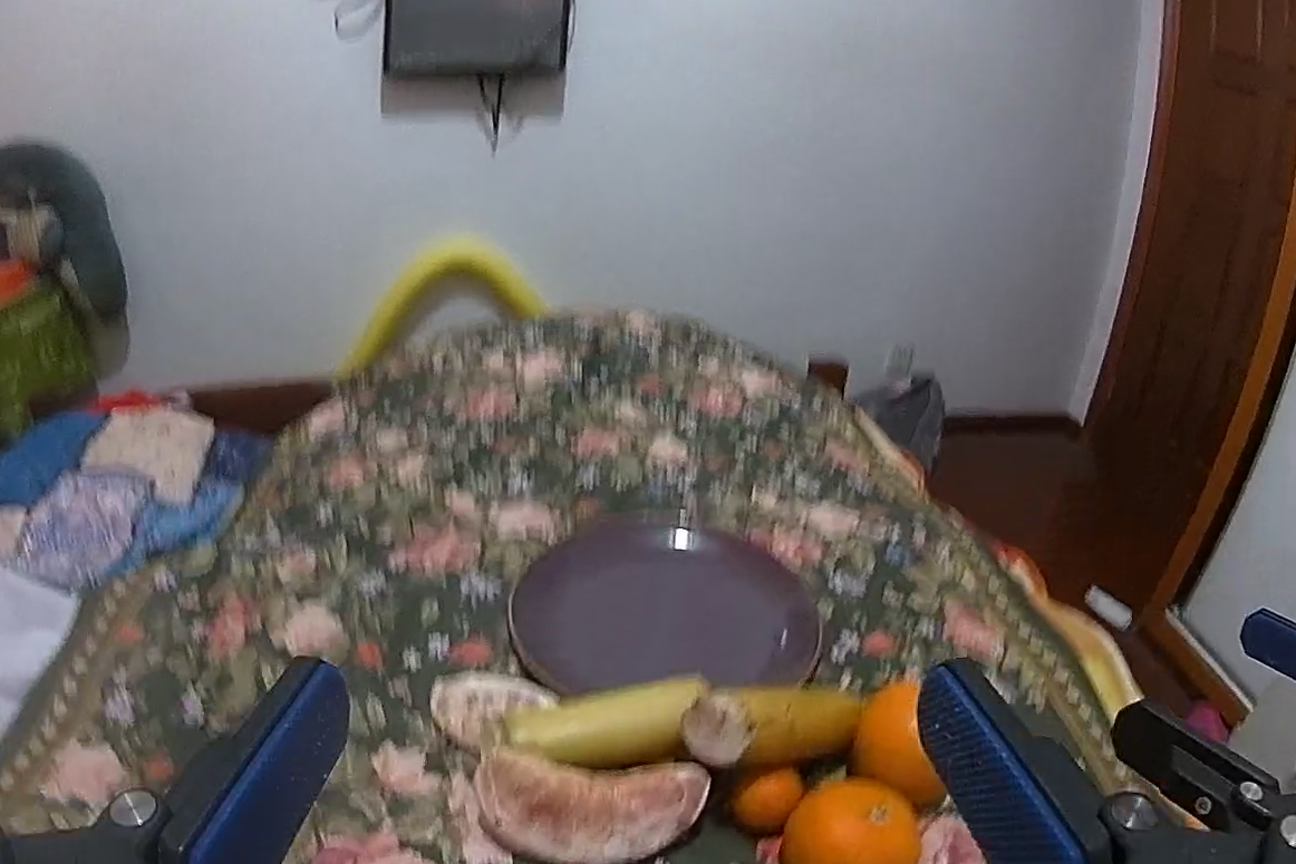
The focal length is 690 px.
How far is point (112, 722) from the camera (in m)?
0.312
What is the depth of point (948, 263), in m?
1.802
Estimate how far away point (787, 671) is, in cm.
38.5
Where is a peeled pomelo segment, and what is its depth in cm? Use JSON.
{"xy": [554, 813], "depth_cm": 26.9}
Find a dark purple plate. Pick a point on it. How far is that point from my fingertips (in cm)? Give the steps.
Where the fingertips would meet: pixel (632, 647), depth ~ 13.1 cm
Dark purple plate: pixel (635, 602), depth ~ 44.1 cm
Forward = object depth - fingertip depth = 44.1 - 13.1 = 31.0 cm
Right of the fingertips ~ 0.1 cm
Down from the fingertips ~ 5.2 cm
Distance = sqrt(forward**2 + right**2 + down**2) = sqrt(31.0**2 + 0.1**2 + 5.2**2) = 31.4 cm
